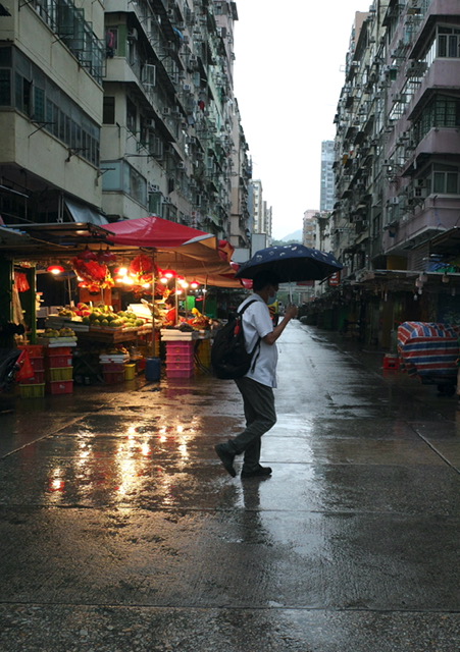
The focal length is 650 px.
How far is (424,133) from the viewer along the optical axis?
966 inches

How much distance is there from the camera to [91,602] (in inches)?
133

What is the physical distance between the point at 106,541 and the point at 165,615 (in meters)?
1.13

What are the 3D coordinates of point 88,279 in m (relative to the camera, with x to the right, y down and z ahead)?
(-2.99, -0.98, 13.67)

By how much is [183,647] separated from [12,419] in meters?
6.51

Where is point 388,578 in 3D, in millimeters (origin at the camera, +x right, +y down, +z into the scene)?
(906, 1447, 3717)

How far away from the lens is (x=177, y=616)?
323 cm

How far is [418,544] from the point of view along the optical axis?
4.26 m

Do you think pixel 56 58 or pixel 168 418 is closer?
pixel 168 418

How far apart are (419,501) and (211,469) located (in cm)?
198

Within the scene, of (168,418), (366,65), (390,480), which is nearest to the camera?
(390,480)

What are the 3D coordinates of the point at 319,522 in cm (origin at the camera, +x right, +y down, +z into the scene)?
(65, 143, 472)

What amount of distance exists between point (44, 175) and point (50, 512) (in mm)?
12810

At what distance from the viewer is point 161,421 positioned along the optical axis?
883 centimetres

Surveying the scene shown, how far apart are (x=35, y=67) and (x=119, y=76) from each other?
29.9 feet

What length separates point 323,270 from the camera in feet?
24.4

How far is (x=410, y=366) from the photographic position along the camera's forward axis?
11.8 meters

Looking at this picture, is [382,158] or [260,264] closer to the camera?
[260,264]

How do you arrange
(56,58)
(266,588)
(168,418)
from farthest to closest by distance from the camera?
(56,58), (168,418), (266,588)

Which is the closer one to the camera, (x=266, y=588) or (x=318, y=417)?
(x=266, y=588)

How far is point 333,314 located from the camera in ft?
218

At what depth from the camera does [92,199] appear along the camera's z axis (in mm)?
20328

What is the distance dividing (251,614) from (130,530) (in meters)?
1.45
